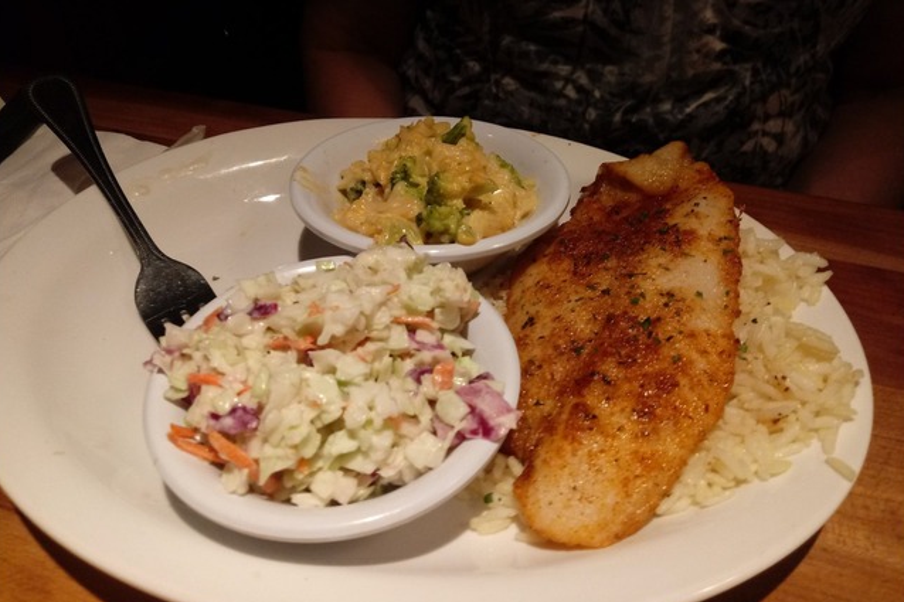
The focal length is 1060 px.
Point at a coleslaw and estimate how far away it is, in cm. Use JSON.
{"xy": [335, 380], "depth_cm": 35.5}
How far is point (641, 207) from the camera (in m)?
0.475
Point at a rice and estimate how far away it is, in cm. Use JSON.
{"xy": [758, 401], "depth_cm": 40.9}
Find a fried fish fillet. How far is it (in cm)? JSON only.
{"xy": [622, 346], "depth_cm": 40.1}
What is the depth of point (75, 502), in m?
0.355
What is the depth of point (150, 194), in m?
0.522
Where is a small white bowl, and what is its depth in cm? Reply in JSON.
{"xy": [329, 517], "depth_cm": 33.7}
